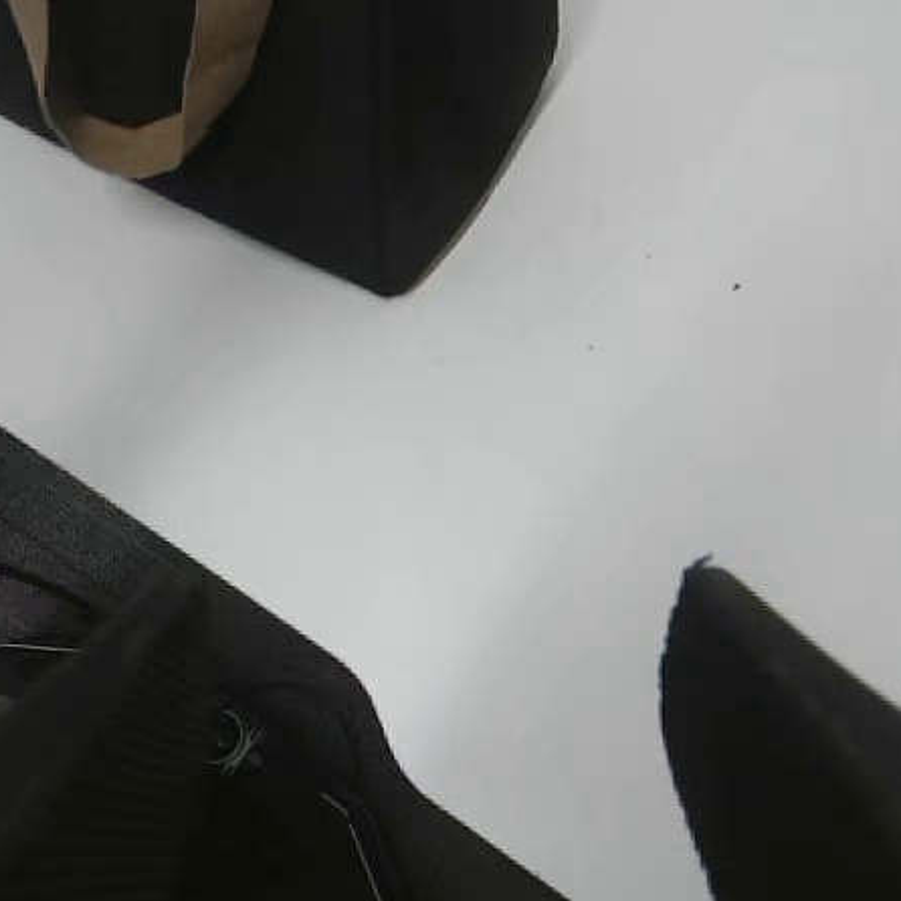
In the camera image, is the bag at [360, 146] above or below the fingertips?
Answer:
Above.
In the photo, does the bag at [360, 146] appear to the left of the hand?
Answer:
yes
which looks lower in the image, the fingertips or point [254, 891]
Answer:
Point [254, 891].
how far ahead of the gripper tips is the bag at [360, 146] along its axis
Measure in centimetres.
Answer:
Roughly 29.4 centimetres.
